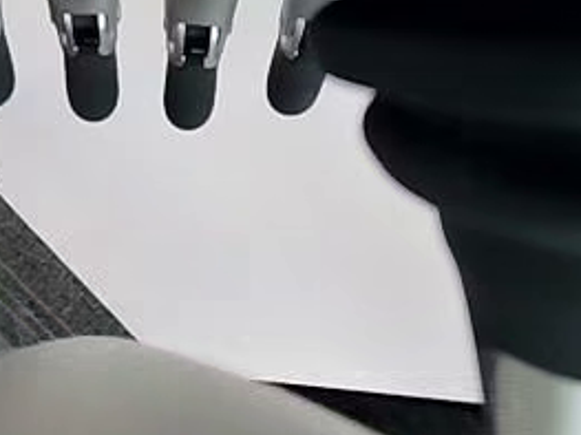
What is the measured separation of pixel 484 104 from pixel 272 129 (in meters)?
0.343

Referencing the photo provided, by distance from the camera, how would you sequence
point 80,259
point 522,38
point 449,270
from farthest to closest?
point 80,259 → point 449,270 → point 522,38

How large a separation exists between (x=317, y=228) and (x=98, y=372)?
35.7cm

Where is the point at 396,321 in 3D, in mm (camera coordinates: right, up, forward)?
(71, -71, 483)

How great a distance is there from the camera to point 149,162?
0.511 meters

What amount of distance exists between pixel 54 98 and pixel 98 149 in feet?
0.171

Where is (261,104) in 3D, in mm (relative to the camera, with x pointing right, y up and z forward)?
(-17, 64, 390)

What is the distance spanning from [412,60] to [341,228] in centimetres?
37.4

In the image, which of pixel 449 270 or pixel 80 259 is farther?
pixel 80 259

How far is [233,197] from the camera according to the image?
48.0 centimetres

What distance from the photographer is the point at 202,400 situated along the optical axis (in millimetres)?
90

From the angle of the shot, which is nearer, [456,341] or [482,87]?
[482,87]

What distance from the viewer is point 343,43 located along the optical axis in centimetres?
7.1

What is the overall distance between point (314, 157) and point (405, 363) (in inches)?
7.76

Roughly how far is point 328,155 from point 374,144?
311 millimetres

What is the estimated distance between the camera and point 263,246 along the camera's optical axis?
1.663ft

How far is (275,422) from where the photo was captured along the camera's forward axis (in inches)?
3.39

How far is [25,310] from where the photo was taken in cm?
59.6

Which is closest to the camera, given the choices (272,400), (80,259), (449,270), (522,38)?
(522,38)

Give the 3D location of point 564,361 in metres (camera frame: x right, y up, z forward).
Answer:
(0.030, -0.016, 0.082)

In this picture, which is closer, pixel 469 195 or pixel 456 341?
pixel 469 195

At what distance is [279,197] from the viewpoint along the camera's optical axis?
45.0cm

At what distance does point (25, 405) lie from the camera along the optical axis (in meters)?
0.092
